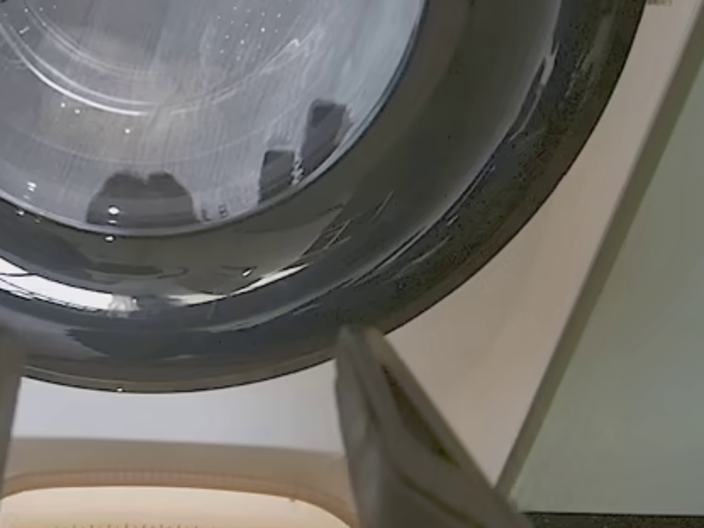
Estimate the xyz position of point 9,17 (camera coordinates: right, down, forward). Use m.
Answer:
(-0.190, -0.138, 0.439)

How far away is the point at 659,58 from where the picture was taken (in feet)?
1.658

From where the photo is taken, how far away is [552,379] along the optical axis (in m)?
0.642

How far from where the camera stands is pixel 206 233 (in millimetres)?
497

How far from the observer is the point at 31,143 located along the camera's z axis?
1.559 feet

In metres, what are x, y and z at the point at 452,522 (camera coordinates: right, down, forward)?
(0.008, 0.022, 0.076)

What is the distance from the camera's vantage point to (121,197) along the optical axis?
0.497 meters

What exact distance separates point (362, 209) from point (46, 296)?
0.644 feet

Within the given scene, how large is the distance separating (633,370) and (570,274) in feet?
0.364

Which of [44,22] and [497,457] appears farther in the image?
[497,457]

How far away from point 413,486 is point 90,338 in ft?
1.487

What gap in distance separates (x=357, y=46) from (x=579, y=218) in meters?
0.192

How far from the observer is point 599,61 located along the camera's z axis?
44.5cm

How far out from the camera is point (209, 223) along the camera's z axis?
0.499m

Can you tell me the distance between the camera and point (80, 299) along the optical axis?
493 mm

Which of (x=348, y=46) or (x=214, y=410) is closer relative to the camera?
(x=348, y=46)

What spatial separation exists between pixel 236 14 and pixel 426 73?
0.108 meters

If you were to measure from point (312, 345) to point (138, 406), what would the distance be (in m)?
0.155

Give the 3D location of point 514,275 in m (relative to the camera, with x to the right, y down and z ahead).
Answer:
(0.103, 0.008, 0.578)

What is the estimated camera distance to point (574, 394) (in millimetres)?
657

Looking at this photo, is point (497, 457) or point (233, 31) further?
point (497, 457)
